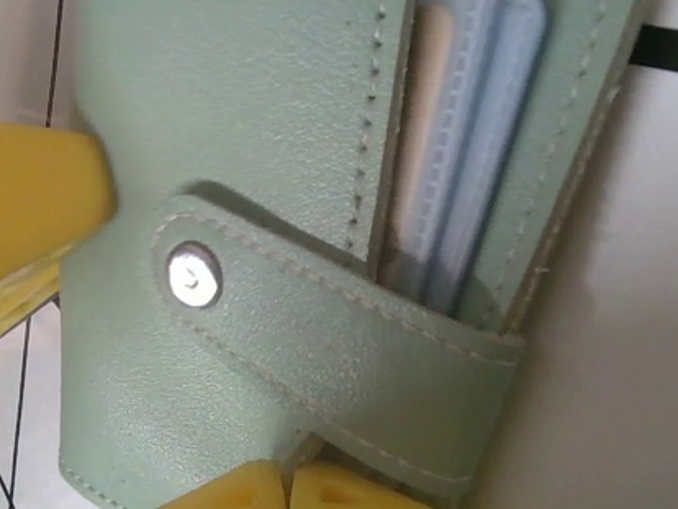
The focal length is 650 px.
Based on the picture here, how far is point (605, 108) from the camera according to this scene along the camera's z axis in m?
0.070

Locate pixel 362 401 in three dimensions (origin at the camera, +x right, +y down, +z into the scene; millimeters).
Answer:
(3, 18, 81)

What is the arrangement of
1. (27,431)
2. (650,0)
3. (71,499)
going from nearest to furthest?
(650,0) → (71,499) → (27,431)

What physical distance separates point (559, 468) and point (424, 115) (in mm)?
45

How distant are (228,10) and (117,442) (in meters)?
0.076

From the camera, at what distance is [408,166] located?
7.9cm

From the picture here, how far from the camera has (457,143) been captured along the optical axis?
0.249 ft

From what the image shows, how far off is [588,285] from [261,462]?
0.156ft

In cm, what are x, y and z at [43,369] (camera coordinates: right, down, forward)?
(-9.9, 3.8, 20.7)

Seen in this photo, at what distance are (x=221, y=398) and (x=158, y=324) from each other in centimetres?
1.6

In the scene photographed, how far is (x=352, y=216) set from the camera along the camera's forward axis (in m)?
0.080

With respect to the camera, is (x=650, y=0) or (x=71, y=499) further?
(x=71, y=499)

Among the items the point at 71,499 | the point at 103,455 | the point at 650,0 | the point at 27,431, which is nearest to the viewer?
the point at 650,0

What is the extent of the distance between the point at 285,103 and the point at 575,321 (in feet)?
0.142

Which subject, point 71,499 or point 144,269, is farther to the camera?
point 71,499

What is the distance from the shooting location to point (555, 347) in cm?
7.8

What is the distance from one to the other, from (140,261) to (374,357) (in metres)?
0.045

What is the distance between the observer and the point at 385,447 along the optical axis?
8.1 cm

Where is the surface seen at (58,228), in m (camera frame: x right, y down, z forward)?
(-0.044, -0.004, 0.098)

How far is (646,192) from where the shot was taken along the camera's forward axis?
0.232ft

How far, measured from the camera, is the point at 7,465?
243mm

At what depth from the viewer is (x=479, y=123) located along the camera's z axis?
0.247ft
